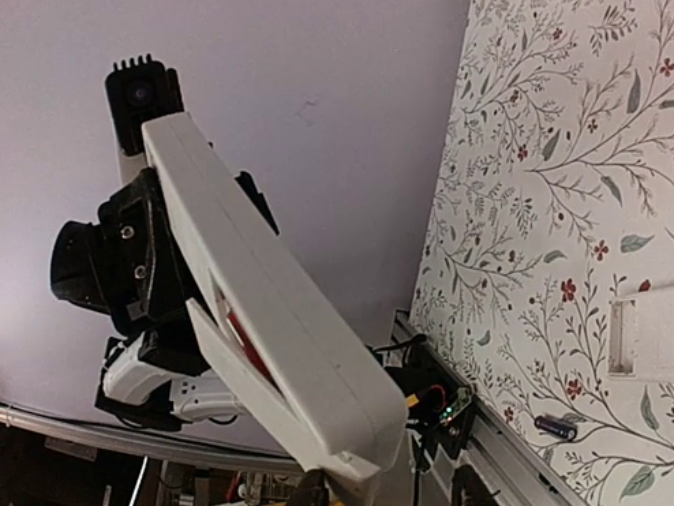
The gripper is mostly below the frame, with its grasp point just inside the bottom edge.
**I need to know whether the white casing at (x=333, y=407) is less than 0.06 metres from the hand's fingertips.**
yes

